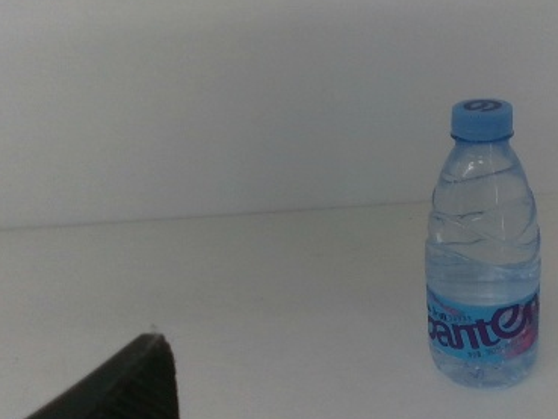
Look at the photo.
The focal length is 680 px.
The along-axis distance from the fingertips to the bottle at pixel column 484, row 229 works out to 24 cm.
